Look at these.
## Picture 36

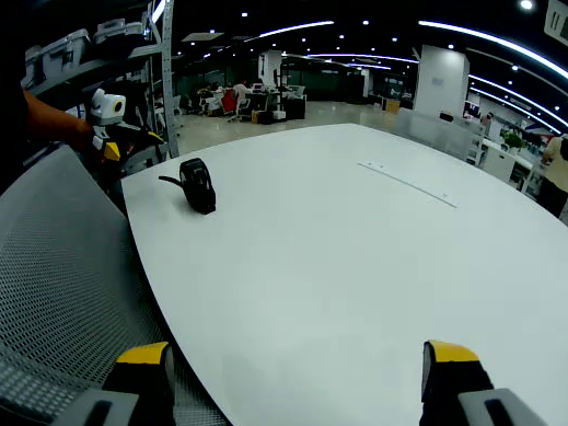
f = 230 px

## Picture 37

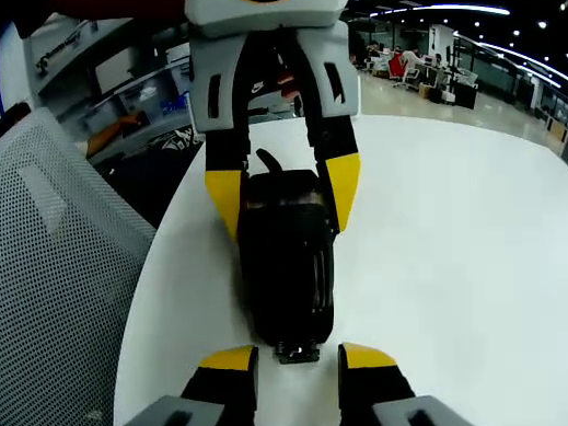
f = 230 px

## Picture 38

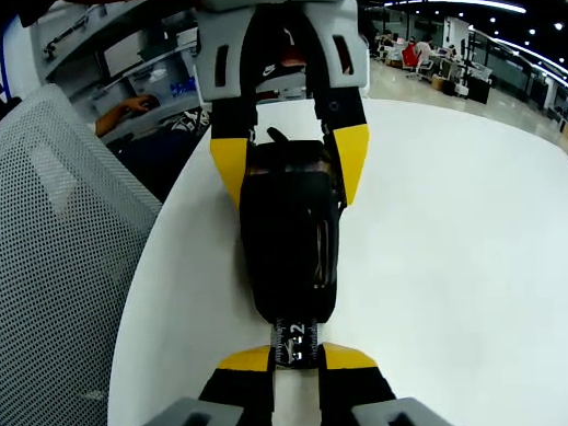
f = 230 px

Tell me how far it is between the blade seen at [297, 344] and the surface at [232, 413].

Looks like 0.07 m.

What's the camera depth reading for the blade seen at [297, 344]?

It's 0.11 m away.

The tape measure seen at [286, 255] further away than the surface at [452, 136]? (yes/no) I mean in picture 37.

no

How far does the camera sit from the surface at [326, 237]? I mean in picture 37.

0.10 m, roughly.

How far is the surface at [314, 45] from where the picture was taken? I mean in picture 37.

It's roughly 0.10 m from the lens.

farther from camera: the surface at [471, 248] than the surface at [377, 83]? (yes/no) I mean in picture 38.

no

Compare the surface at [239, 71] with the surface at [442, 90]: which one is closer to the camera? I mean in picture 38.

The surface at [239, 71], I think.

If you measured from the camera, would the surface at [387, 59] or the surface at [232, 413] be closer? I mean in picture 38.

The surface at [232, 413] is nearer.

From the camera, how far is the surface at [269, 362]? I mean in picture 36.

About 0.18 m.

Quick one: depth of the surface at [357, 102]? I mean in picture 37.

It's about 0.11 m away.

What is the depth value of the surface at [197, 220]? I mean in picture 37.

Estimated at 0.23 m.

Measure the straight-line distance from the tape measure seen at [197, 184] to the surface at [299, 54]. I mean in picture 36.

7.14 m

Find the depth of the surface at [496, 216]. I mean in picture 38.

0.17 m, roughly.

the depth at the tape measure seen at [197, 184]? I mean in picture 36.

Roughly 0.38 m.

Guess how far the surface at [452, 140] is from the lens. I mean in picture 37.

Roughly 0.34 m from the viewpoint.

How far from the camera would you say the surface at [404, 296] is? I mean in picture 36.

Somewhere near 0.25 m.

